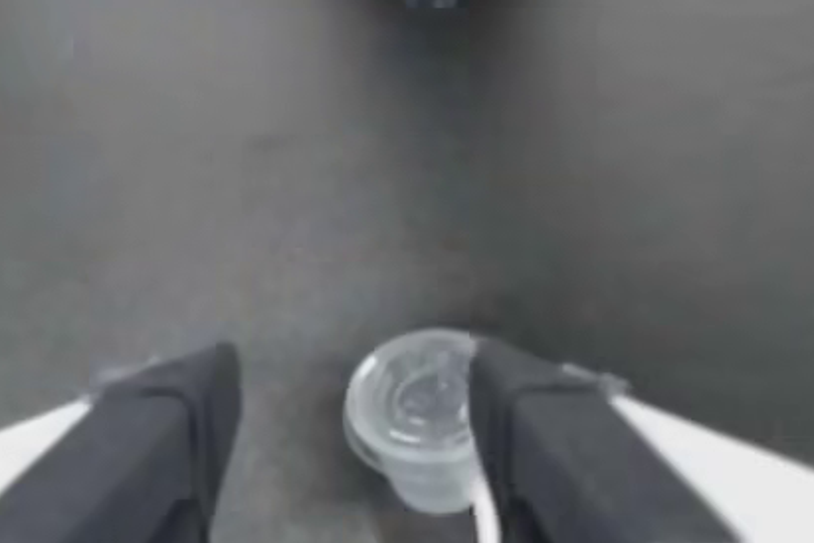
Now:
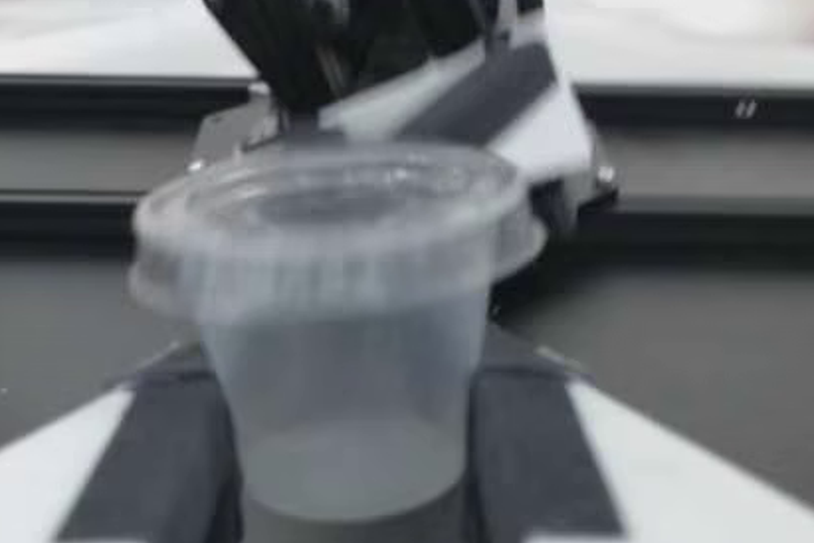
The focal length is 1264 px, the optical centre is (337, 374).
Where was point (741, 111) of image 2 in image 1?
out of view
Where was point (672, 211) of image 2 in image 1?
out of view
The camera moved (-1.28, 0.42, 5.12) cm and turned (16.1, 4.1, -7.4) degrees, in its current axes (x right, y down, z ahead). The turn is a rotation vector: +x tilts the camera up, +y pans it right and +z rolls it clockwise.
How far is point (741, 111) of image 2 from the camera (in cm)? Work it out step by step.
In image 1: out of view, so can't triangulate
Depth ≈ 71.6 cm
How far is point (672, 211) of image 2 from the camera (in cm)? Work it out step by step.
In image 1: out of view, so can't triangulate
Depth ≈ 58.1 cm
